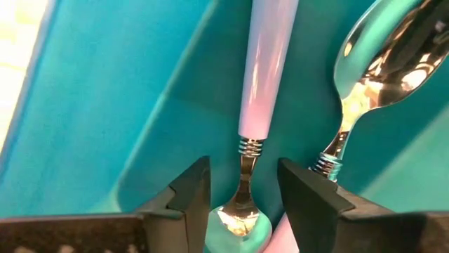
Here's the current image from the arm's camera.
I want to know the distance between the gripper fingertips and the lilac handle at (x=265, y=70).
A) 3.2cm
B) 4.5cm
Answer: B)
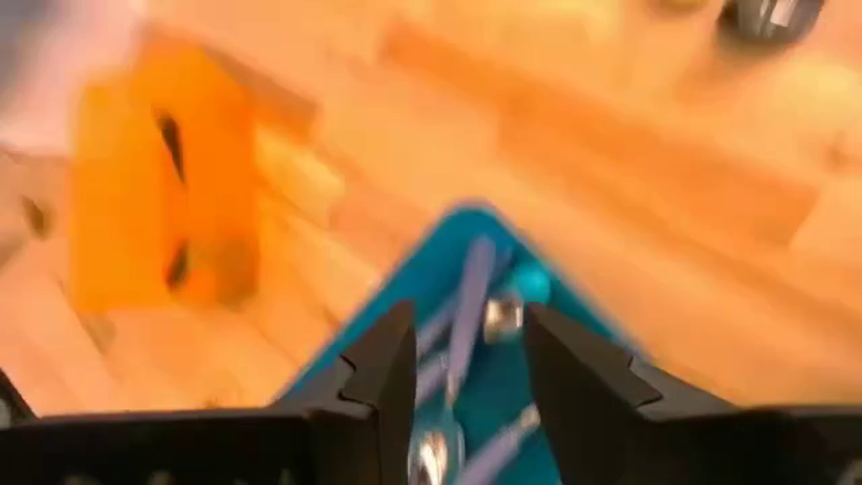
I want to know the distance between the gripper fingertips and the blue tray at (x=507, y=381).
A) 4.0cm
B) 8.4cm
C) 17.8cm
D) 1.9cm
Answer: C)
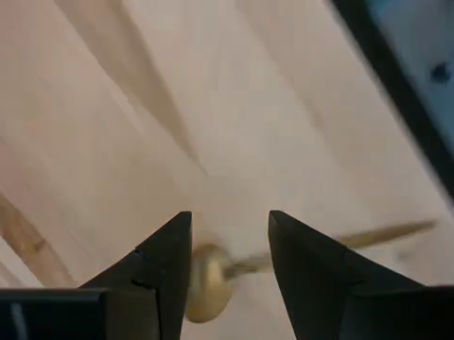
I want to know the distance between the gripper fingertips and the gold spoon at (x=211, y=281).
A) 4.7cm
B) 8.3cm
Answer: B)
